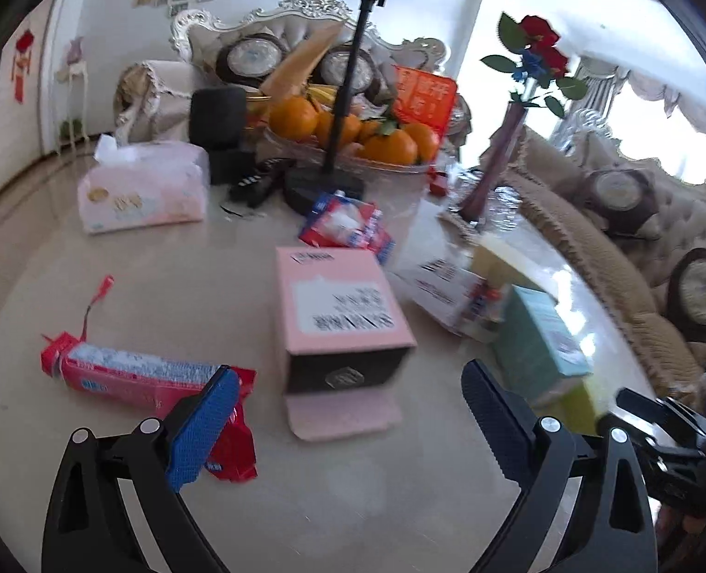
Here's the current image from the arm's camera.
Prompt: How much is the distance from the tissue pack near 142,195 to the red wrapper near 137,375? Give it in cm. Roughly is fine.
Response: 18 cm

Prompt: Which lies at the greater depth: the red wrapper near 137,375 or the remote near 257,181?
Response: the remote

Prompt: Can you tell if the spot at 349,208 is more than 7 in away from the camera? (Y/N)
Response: Y

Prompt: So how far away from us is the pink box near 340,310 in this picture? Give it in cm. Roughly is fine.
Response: 14 cm

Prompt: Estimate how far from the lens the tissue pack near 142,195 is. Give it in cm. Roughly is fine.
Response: 19 cm

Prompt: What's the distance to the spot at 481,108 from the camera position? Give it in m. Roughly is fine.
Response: 2.14 m

